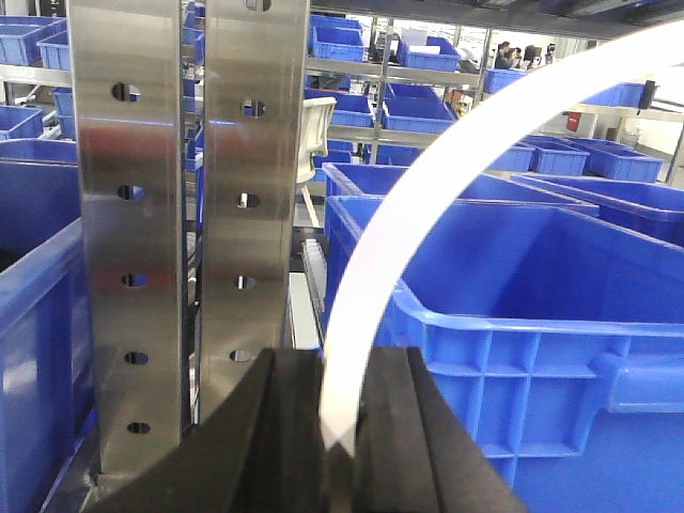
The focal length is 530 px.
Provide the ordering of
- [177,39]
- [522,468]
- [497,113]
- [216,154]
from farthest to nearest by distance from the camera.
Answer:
1. [522,468]
2. [216,154]
3. [177,39]
4. [497,113]

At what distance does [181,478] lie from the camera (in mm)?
68

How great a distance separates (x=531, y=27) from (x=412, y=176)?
3.169 feet

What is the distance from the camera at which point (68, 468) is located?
0.310m

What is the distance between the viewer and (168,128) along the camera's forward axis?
0.236 meters

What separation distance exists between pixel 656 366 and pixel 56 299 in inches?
12.30

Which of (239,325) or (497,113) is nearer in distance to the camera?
(497,113)

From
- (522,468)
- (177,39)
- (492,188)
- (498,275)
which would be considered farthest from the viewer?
(492,188)

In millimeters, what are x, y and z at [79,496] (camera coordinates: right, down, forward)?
(-146, 154, 312)

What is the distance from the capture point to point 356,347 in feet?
0.309

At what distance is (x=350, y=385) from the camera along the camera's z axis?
0.306 ft

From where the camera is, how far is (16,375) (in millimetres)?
248

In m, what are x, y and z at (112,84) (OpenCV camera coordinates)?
(-0.093, -0.064, 0.228)

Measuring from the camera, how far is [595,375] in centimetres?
27.7

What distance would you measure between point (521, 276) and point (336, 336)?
0.670 metres

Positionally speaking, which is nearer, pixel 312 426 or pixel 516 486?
pixel 312 426

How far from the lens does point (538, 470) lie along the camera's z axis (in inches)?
11.59

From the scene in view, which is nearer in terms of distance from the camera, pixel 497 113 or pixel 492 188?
pixel 497 113

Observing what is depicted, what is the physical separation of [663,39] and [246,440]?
10.0 centimetres

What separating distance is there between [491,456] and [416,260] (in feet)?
1.356

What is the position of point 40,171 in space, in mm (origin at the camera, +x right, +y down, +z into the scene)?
(-340, -74, 627)

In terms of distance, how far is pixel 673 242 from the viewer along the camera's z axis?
76.7 centimetres

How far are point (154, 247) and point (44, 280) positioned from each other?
0.050m
